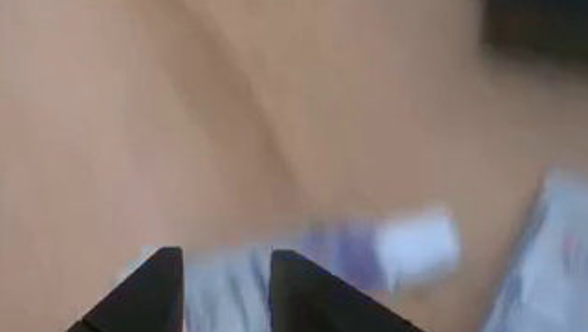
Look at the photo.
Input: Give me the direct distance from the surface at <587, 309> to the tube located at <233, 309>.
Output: approx. 9.5 centimetres
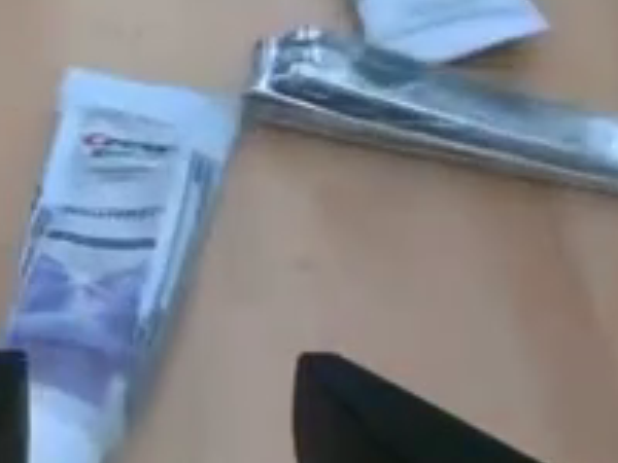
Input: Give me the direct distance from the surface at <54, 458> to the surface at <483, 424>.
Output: approx. 7.4 centimetres
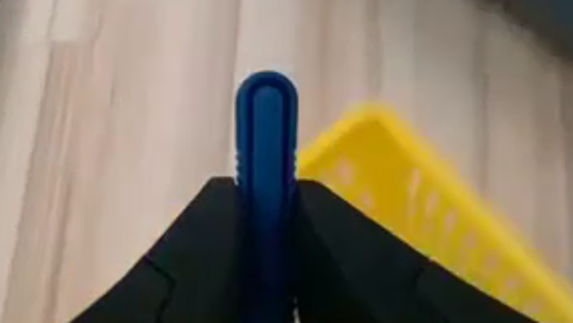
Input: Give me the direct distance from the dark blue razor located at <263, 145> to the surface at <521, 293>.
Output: approx. 10.1 centimetres
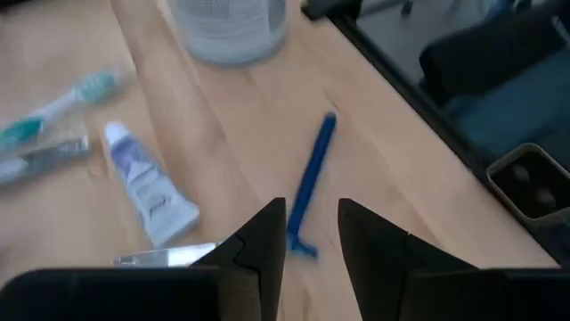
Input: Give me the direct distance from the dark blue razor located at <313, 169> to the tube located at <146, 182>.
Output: approx. 11.7 centimetres
